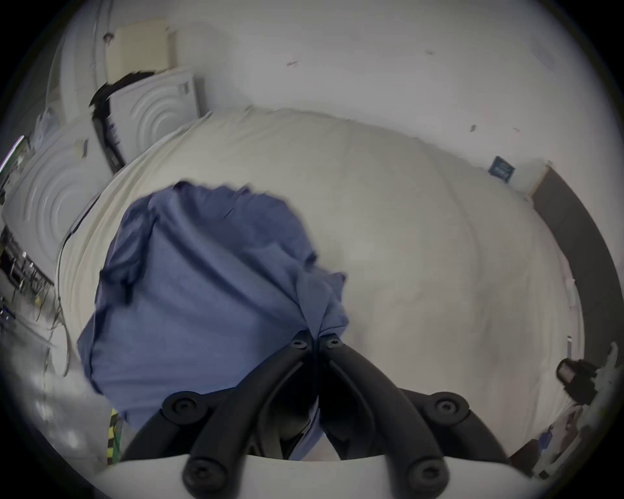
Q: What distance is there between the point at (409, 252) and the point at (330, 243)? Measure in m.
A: approx. 0.129 meters
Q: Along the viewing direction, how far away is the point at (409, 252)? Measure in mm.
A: approx. 268 millimeters
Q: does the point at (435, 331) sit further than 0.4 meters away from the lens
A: no
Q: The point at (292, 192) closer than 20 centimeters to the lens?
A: no
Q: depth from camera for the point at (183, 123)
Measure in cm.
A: approx. 71.0 centimeters
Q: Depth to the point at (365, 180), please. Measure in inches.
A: approx. 14.9 inches
